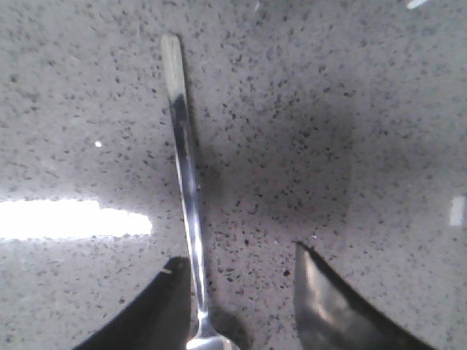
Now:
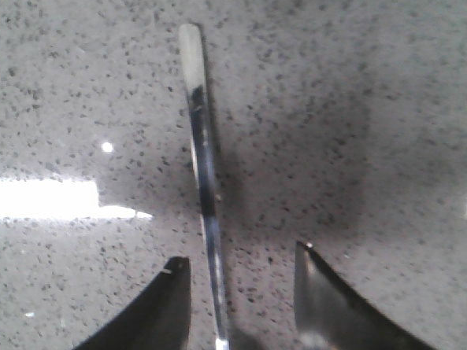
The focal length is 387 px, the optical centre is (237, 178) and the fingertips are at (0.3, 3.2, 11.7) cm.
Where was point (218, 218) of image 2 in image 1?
[198, 205]
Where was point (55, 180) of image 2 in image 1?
[50, 174]
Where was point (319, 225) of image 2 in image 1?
[290, 209]
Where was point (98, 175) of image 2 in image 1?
[90, 168]
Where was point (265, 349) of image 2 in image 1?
[244, 325]
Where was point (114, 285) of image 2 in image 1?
[104, 269]
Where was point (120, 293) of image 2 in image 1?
[109, 277]
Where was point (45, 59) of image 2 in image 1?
[43, 67]
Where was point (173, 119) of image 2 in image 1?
[157, 117]
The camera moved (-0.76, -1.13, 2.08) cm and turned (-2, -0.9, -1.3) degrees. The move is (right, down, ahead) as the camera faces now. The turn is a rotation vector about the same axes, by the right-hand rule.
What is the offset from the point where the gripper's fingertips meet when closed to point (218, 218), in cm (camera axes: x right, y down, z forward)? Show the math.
In image 1: (198, 205)
Lens distortion: small
With the camera's turn undone = (198, 205) rotated by (2, 0.9, 1.3) degrees = (204, 191)
Parallax in y = 191 − 218 = -27 px
Pixels from centre = 191 − 178 = 13 px
Depth = (focal length × move down − pixels from centre × move ahead) ÷ parallax = (387 × (-1.13) − 13 × 2.08) ÷ (-27) = (-437.31 − 27.04) ÷ (-27) = -464.35 ÷ (-27) = 17.2 cm
Right of the camera = (x − centre x) × depth ÷ focal length = (218 − 237) × 17.2 ÷ 387 = -0.8 cm
Down from the camera = (y − centre y) × depth ÷ focal length = (218 − 178) × 17.2 ÷ 387 = 1.8 cm
From the fingertips = (right, down, depth) − fingertips = (-0.8, 1.8, 17.2) − (0.3, 3.2, 11.7) = (-1.1, -1.4, 5.5) cm
Between the fingers? no
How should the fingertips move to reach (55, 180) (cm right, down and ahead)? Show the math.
In image 1: (50, 174)
Lens distortion: small
With the camera's turn undone = (50, 174) rotated by (2, 0.9, 1.3) degrees = (58, 156)
Parallax in y = 156 − 180 = -24 px
Pixels from centre = 156 − 178 = -22 px
Depth = (focal length × move down − pixels from centre × move ahead) ÷ parallax = (387 × (-1.13) − (-22) × 2.08) ÷ (-24) = (-437.31 − (-45.76)) ÷ (-24) = -391.55 ÷ (-24) = 16.3 cm
Right of the camera = (x − centre x) × depth ÷ focal length = (55 − 237) × 16.3 ÷ 387 = -7.7 cm
Down from the camera = (y − centre y) × depth ÷ focal length = (180 − 178) × 16.3 ÷ 387 = 0.1 cm
From the fingertips = (right, down, depth) − fingertips = (-7.7, 0.1, 16.3) − (0.3, 3.2, 11.7) = (-8.0, -3.1, 4.6) cm
Between the fingers? no
